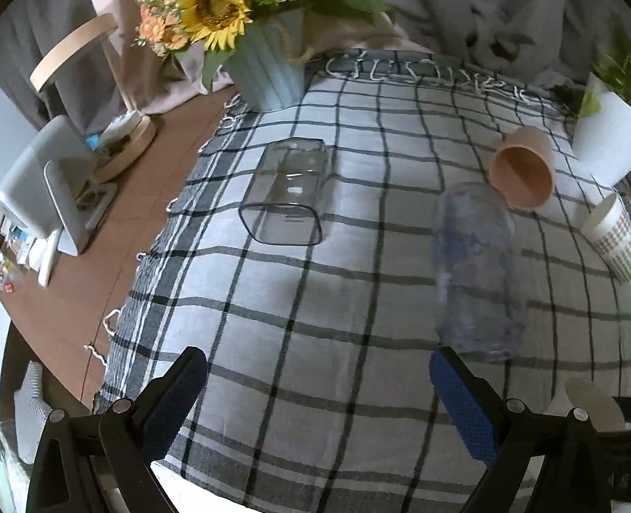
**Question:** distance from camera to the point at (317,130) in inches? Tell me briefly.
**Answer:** From where the picture was taken, the point at (317,130) is about 13.0 in away.

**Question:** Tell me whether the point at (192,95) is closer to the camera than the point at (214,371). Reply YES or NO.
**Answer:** NO.

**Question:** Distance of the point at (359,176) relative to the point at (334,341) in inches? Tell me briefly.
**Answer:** As the crow flies, the point at (334,341) to the point at (359,176) is 6.7 in.

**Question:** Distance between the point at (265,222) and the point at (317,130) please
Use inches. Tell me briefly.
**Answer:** From the point at (265,222) to the point at (317,130) it is 6.2 in.

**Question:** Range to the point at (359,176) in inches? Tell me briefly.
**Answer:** Seen from the camera, the point at (359,176) lies at a depth of 10.9 in.

